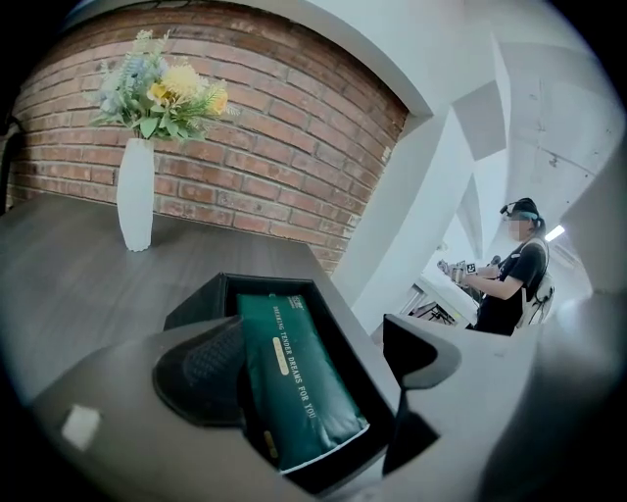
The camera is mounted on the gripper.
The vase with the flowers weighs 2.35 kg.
<question>What's the range from the camera to the spot at pixel (200,227)? In cm, please. No need to be exact. Format: JSON</question>
<answer>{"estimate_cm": 35}</answer>
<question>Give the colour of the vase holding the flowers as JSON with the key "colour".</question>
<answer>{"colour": "white"}</answer>
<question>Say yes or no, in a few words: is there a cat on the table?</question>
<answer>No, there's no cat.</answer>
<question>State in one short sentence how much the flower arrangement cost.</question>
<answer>I can't tell its cost from the photo.</answer>
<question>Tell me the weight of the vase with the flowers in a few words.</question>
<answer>2.35 kg</answer>
<question>depth check: the open black container at (197,304) vs the green packet at (295,378), which is farther
Format: JSON</question>
<answer>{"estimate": "open black container"}</answer>
